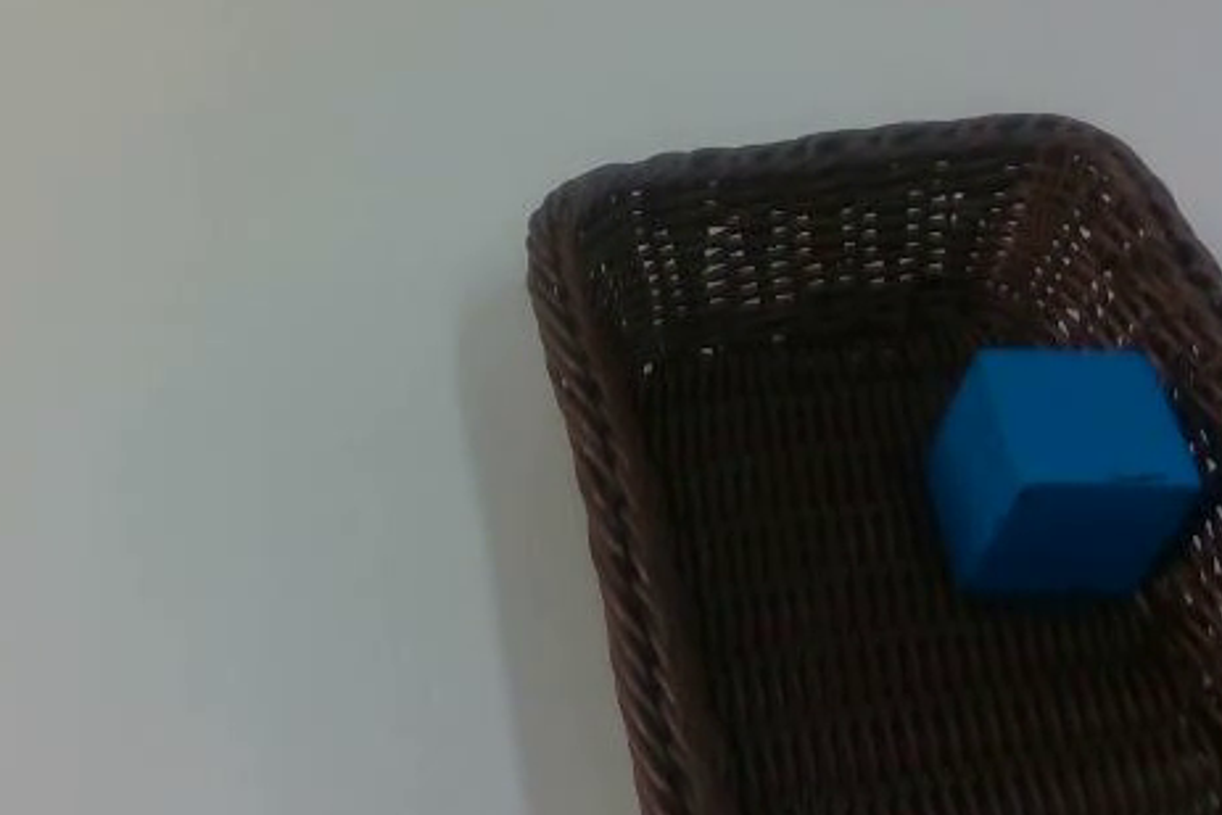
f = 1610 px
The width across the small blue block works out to 7.4 centimetres.
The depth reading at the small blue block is 42.5 centimetres.
